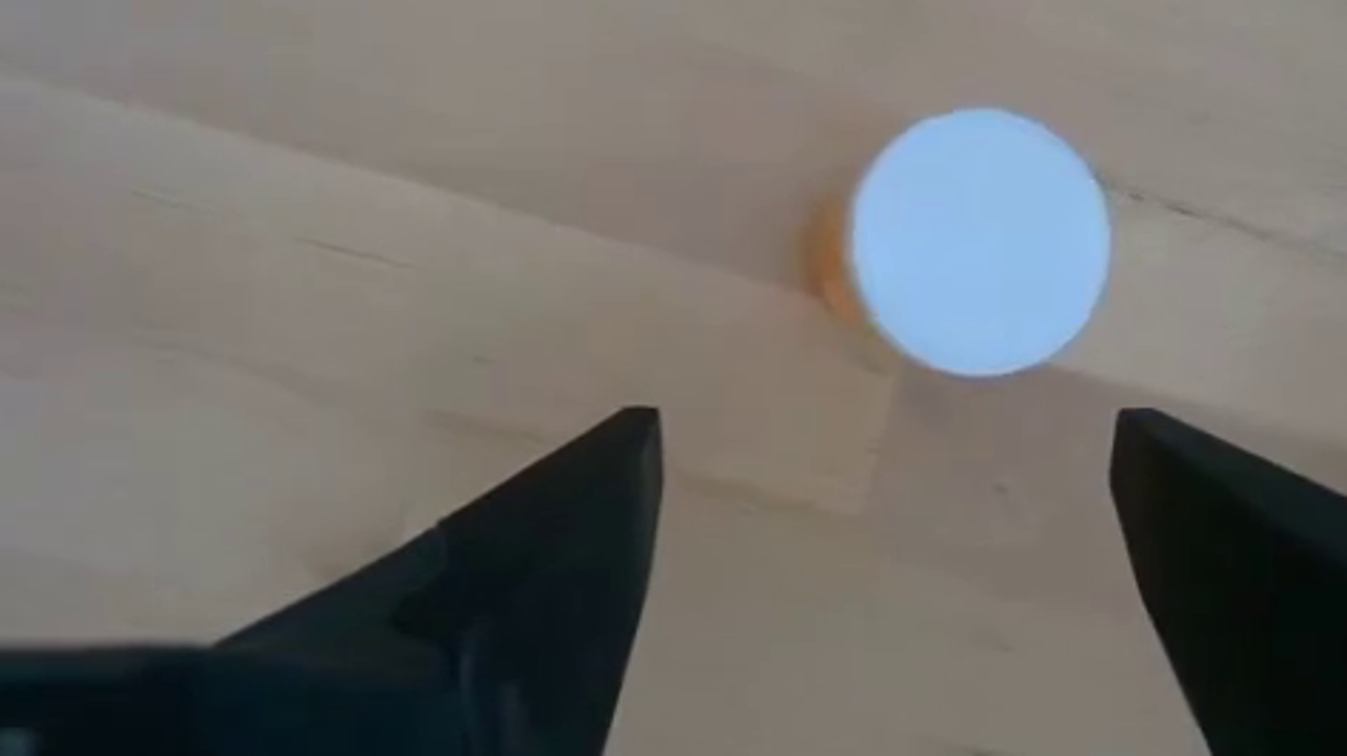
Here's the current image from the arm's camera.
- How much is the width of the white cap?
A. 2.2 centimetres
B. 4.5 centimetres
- B
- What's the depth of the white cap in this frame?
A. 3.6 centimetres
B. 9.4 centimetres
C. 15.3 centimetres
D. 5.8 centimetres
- C
